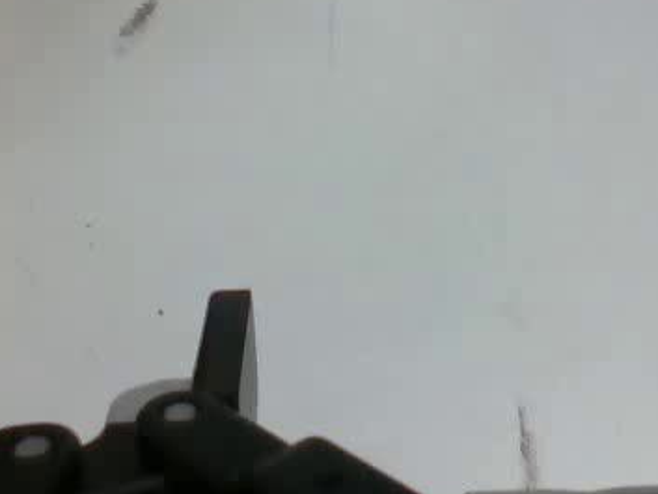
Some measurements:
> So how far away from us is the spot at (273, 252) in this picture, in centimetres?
Approx. 35.6 cm.
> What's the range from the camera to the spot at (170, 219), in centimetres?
Approx. 35.5 cm.
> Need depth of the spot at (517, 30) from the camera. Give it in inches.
Approx. 15.7 in.
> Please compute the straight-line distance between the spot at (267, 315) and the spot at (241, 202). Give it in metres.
Approx. 0.039 m.
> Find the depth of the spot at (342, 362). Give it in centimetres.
Approx. 34.7 cm.
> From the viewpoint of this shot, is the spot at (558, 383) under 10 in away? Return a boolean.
False
